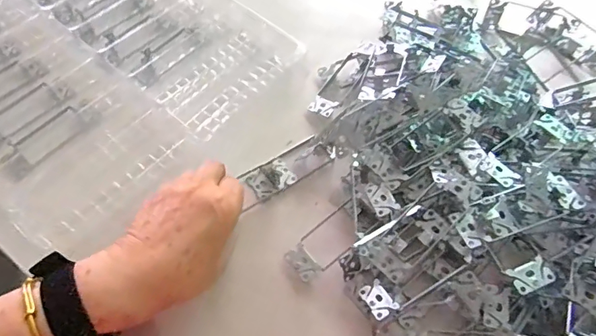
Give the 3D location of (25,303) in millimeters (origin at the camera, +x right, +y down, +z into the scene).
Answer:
(-171, 85, 263)

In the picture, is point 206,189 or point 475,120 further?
point 475,120

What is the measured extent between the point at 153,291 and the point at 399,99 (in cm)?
28.6

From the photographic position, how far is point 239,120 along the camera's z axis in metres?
0.47

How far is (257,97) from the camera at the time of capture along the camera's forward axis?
481 mm

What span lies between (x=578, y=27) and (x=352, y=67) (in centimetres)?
27.5

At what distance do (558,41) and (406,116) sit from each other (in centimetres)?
25.7

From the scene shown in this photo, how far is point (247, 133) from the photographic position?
0.47 meters

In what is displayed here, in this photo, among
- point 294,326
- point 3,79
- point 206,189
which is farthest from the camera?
point 3,79

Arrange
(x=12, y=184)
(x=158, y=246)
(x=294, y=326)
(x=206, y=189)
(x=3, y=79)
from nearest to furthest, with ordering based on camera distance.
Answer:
(x=158, y=246) → (x=206, y=189) → (x=294, y=326) → (x=12, y=184) → (x=3, y=79)

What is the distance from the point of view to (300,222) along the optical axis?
16.13 inches

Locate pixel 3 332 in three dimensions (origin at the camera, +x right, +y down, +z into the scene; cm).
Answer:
(-17.8, 9.9, 25.2)

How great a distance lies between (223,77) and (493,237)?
1.062 ft

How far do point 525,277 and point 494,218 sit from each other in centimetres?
5.0

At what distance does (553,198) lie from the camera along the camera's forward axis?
36.1 cm

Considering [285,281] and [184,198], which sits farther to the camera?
[285,281]

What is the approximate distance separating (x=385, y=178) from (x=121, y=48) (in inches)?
13.51

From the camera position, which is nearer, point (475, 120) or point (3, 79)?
point (475, 120)

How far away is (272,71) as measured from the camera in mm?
498

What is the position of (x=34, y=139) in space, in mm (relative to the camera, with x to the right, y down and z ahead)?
(-277, -30, 443)

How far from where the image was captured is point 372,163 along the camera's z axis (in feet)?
1.33

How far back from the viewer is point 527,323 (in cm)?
34.7

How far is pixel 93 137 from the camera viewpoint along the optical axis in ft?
1.48
